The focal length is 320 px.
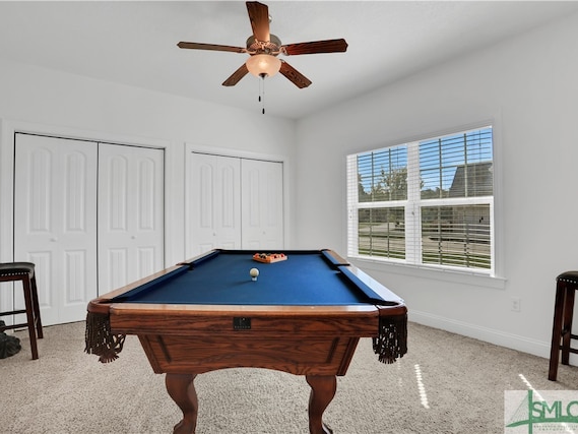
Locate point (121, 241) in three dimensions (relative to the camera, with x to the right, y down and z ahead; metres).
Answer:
(-1.91, 0.28, 3.58)

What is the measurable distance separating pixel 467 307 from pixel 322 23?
277 cm

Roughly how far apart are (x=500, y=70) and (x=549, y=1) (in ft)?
1.87

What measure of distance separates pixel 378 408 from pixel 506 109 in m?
2.57

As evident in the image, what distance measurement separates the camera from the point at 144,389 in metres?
2.00

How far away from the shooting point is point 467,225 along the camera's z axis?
9.96 ft

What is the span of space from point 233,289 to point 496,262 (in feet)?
8.02

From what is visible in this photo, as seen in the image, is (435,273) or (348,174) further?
(348,174)

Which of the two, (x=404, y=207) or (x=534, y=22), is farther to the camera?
(x=404, y=207)

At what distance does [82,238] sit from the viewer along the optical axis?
3.35 m

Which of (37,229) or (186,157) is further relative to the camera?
(186,157)

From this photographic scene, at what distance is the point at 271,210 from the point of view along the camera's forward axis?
4.80 meters

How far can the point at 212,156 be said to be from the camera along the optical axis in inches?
168

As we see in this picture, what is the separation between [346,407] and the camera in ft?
5.99

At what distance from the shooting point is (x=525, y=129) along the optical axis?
2.62 metres

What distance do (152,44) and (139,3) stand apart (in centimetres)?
54

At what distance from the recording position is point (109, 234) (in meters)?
3.50

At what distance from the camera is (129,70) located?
3.23m

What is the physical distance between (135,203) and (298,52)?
8.53 ft

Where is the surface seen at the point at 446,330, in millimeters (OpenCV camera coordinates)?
(1521, 1101, 3113)

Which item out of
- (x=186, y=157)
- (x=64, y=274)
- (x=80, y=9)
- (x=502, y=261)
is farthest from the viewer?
(x=186, y=157)

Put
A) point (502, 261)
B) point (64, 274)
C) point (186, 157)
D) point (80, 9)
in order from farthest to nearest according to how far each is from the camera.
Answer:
point (186, 157), point (64, 274), point (502, 261), point (80, 9)

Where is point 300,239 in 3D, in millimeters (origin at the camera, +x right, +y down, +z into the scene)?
(166, 341, 4879)
